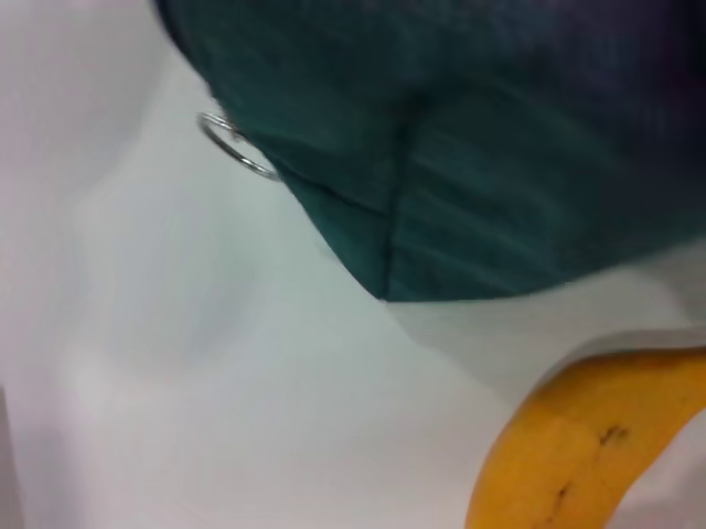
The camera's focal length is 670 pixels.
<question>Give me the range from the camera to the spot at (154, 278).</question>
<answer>about 25.8 centimeters</answer>
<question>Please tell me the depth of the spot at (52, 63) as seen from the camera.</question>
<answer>about 28.6 centimeters</answer>
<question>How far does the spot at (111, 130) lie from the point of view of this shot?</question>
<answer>about 27.3 centimeters</answer>
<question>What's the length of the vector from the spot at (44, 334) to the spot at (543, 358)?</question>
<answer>about 18.7 centimeters</answer>
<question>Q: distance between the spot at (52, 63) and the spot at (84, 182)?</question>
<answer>about 5.8 centimeters</answer>
